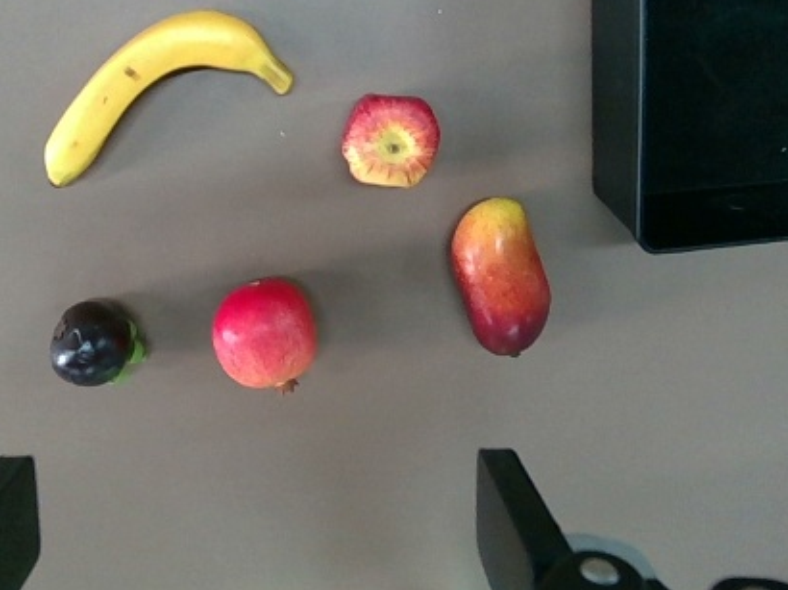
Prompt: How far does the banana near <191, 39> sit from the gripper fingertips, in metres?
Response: 0.384

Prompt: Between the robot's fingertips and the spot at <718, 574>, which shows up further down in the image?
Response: the spot at <718, 574>

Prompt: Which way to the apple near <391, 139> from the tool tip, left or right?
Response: right

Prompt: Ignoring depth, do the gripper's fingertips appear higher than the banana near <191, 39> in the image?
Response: no

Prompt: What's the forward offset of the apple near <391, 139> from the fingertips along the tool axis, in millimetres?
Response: 341

